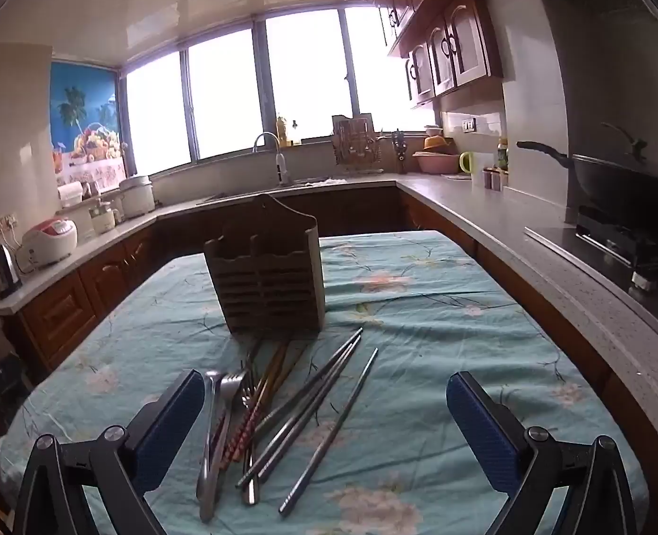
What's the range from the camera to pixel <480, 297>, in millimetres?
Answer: about 403 mm
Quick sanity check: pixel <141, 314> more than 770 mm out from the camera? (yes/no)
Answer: no
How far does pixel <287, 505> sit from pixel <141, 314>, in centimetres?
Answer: about 54.6 cm
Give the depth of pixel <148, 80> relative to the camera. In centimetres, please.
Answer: about 180.4 cm
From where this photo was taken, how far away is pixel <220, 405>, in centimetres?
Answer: about 27.9 cm
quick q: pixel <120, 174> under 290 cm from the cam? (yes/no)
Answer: yes
